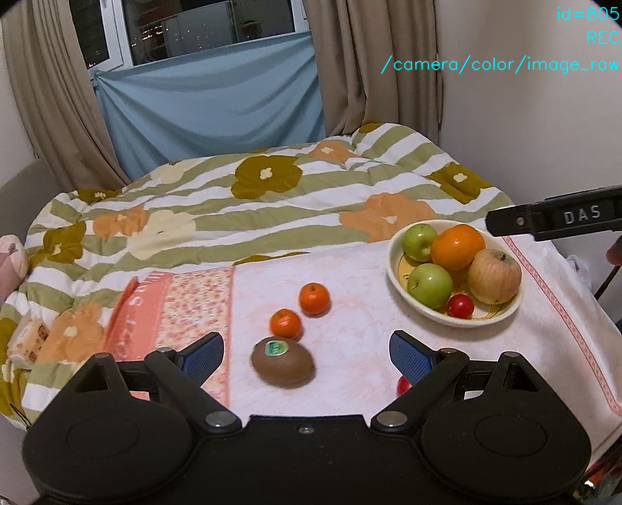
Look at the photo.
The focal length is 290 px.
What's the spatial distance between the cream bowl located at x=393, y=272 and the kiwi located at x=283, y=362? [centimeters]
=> 17.9 centimetres.
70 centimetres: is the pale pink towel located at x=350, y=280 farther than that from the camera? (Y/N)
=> N.
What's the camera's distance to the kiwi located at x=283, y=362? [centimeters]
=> 27.4 centimetres.
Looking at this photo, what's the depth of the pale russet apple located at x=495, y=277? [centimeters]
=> 28.3 centimetres.
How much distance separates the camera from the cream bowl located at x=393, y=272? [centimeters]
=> 35.7 centimetres.
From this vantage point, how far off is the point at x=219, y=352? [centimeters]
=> 13.5 centimetres.
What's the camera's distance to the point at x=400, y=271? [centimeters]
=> 38.3 centimetres.
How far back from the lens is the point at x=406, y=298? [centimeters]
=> 31.5 centimetres.
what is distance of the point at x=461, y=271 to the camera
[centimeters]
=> 32.7 centimetres.
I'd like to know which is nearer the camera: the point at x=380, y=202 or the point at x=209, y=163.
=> The point at x=380, y=202.
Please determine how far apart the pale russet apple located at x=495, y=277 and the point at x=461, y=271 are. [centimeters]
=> 5.0 centimetres.
